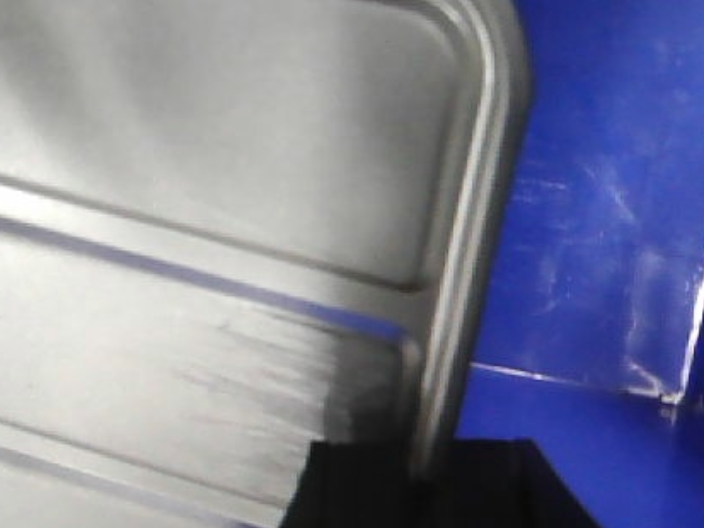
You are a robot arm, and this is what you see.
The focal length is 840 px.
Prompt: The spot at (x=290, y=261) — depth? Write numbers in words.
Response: Five inches

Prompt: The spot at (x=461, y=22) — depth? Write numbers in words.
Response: Four inches

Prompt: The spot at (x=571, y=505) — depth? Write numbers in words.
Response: Three inches

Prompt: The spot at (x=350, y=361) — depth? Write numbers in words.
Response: Four inches

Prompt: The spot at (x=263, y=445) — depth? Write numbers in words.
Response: Five inches

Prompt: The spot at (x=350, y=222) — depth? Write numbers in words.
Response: Four inches

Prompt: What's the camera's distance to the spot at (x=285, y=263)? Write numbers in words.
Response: Five inches

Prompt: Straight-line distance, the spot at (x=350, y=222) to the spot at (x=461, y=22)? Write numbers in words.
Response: One inch

